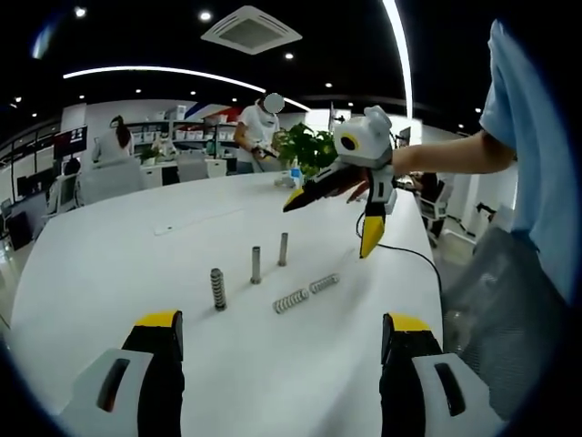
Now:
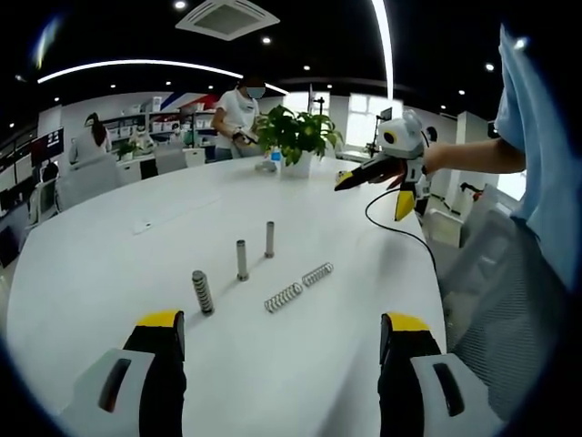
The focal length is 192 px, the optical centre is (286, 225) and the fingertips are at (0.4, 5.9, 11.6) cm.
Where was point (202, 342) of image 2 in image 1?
[212, 337]
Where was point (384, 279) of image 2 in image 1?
[387, 292]
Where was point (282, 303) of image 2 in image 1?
[289, 306]
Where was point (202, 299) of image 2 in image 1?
[217, 295]
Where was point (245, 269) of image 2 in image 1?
[259, 274]
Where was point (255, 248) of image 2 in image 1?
[269, 255]
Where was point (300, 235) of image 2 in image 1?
[312, 247]
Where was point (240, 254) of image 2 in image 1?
[255, 259]
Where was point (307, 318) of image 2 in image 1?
[311, 320]
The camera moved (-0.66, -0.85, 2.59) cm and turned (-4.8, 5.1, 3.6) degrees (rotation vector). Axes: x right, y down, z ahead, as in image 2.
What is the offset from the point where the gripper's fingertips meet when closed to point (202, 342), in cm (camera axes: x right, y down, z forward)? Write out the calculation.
Match in image 1: (212, 337)
Lens distortion: too large to triangulate
Estimated depth ~ 15.7 cm
Right of the camera ~ -8.6 cm
Down from the camera ~ 12.0 cm
From the fingertips = (right, down, depth) - fingertips = (-8.6, 12.0, 15.7) - (0.4, 5.9, 11.6) = (-9.0, 6.1, 4.1) cm
If I closed now, would that point be between the fingertips? no
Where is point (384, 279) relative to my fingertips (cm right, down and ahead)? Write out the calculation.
Match in image 1: (387, 292)
Lens distortion: too large to triangulate
Estimated depth ~ 26.3 cm
Right of the camera ~ 15.1 cm
Down from the camera ~ 8.4 cm
From the fingertips = (right, down, depth) - fingertips = (15.1, 8.4, 26.3) - (0.4, 5.9, 11.6) = (14.7, 2.5, 14.7) cm
If I closed now, would that point be between the fingertips? no
